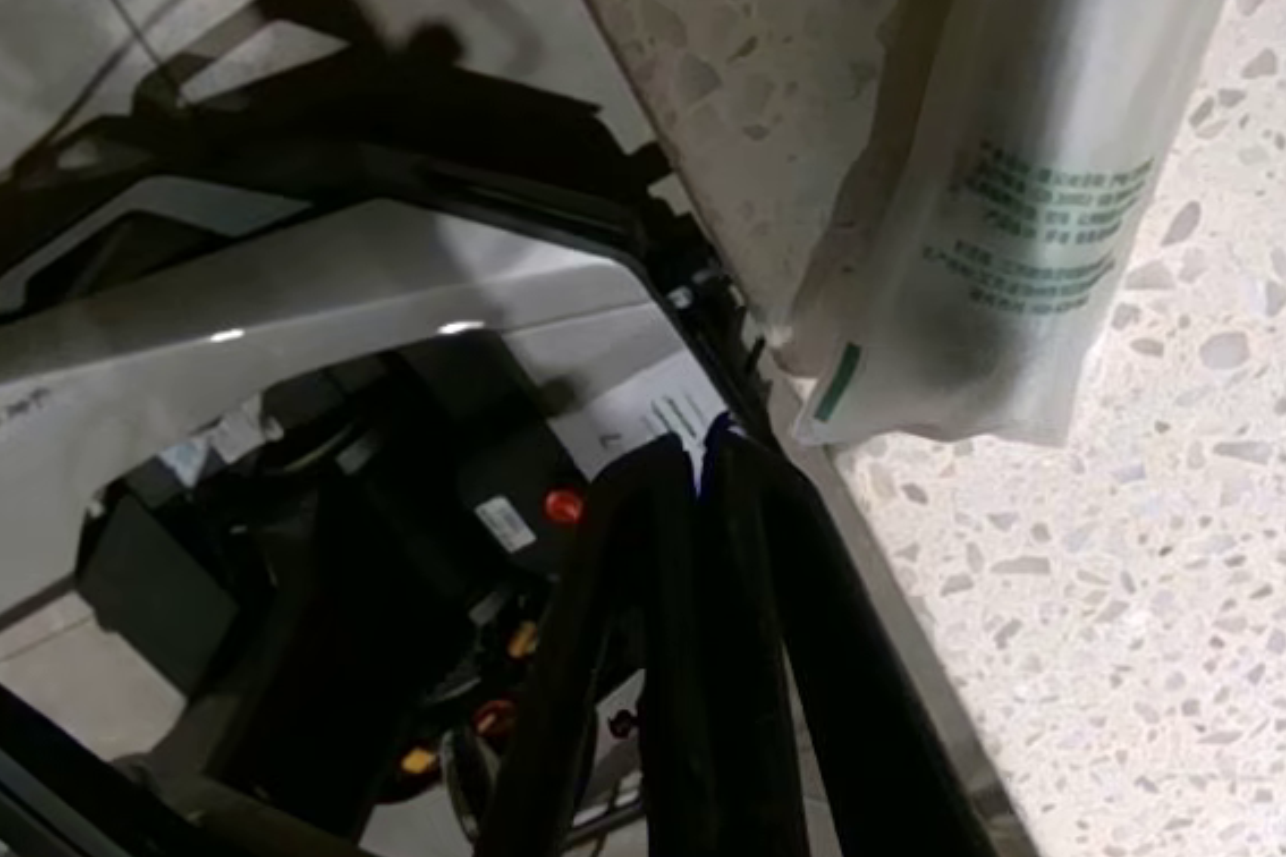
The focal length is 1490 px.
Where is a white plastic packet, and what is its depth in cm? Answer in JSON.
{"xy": [942, 334], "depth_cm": 16.6}
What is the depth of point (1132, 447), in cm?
19.4
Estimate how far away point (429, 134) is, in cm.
89.3
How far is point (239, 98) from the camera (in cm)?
99.1
